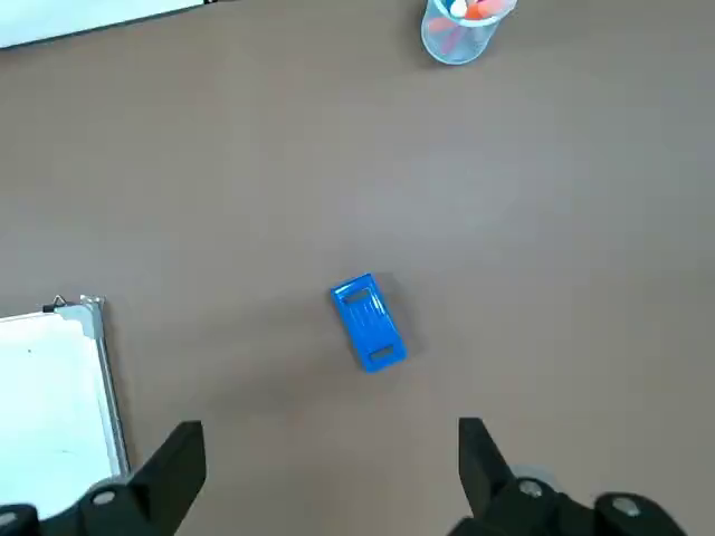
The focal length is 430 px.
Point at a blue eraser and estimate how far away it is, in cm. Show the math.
Position in the image: (359, 300)
Edges: (349, 280), (387, 365)
Apparent size = sqrt((387 - 349)^2 + (365 - 280)^2) = 93 px
Actual size ≈ 10.8 cm
Depth = focal length * actual size / apparent size = 430 * 10.8 / 93 = 49.9 cm
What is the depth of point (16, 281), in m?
0.556
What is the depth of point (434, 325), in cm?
52.7
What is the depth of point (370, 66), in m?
0.518
